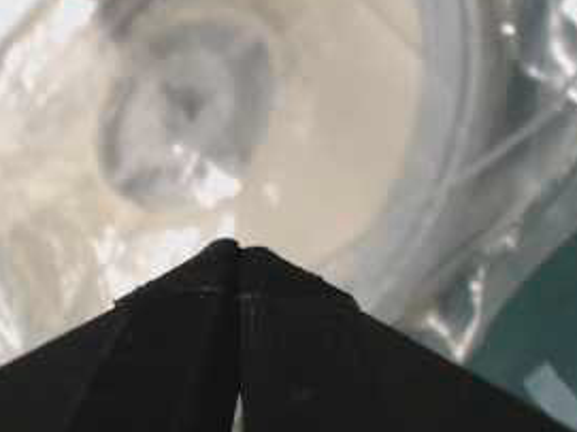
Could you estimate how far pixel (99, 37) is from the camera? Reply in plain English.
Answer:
The camera is 0.406 m from pixel (99, 37).
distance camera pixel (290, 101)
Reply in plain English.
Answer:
Roughly 0.363 m from the viewpoint.
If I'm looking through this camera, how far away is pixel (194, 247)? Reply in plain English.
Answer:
Its depth is about 0.364 m.
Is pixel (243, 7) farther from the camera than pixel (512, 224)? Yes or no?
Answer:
Yes
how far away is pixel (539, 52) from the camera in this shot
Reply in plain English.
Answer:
0.327 m from the camera.
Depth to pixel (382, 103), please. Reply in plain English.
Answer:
Maybe 0.348 m.
